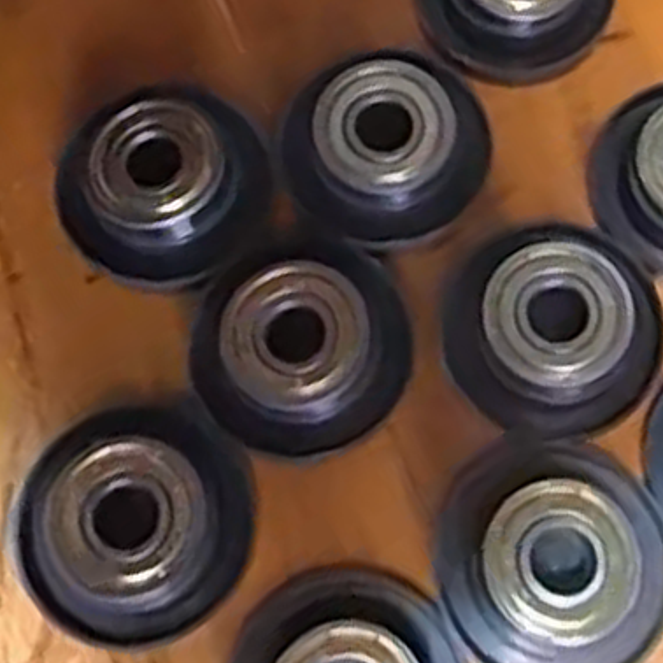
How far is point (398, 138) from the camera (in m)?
0.182
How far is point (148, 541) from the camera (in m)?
0.162
